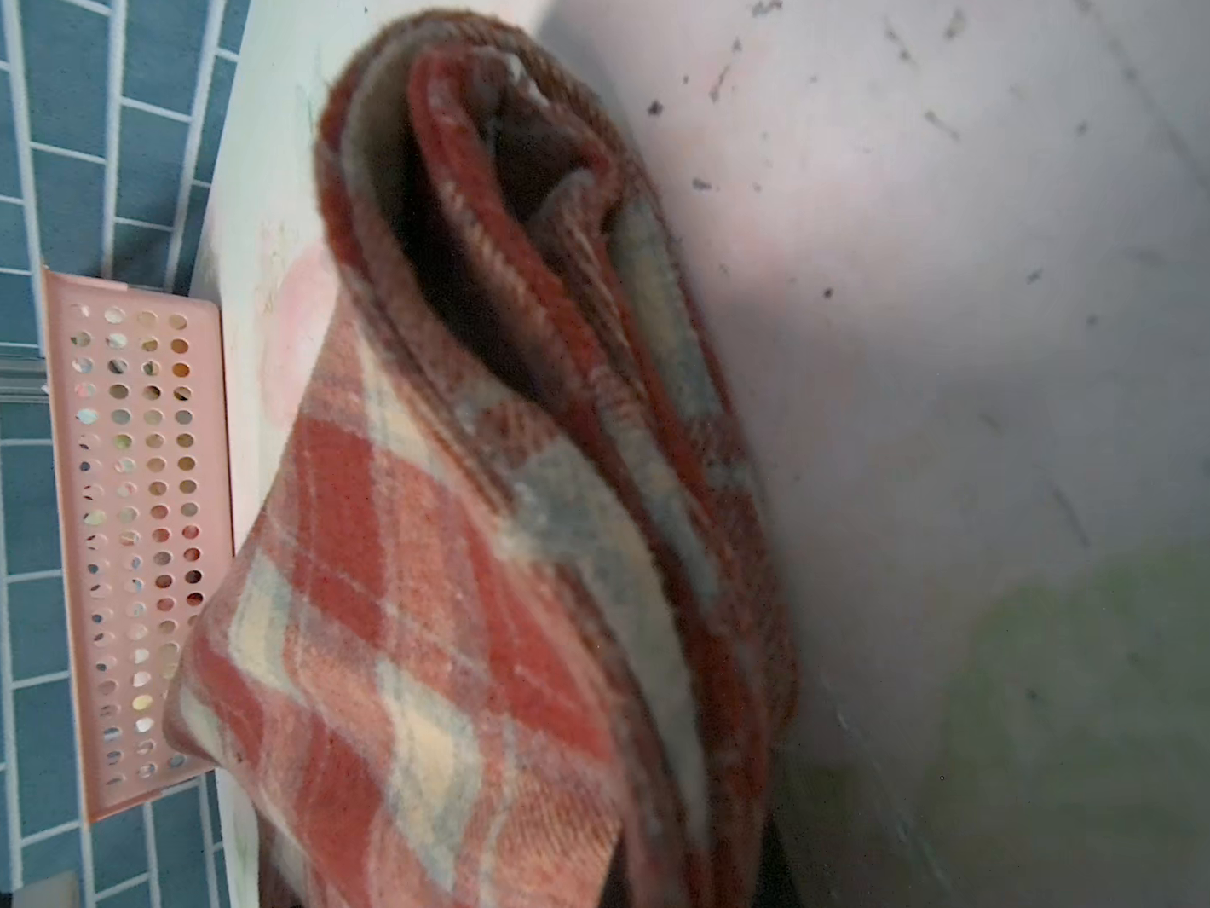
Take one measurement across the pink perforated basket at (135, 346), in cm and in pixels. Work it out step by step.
True size ≈ 31.2 cm
Edge pixels: (130, 287), (160, 790)
Size in the image = √((160 − 130)² + (790 − 287)²) = 504 px
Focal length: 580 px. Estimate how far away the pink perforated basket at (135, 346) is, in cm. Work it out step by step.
Depth = focal length × true size / size in the image = 580 × 31.2 / 504 = 35.9 cm
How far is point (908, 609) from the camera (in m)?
0.082
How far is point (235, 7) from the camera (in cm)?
34.1
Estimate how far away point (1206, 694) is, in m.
0.061
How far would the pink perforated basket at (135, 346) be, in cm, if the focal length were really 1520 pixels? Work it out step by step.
Depth = focal length × true size / size in the image = 1520 × 31.2 / 504 = 94.1 cm
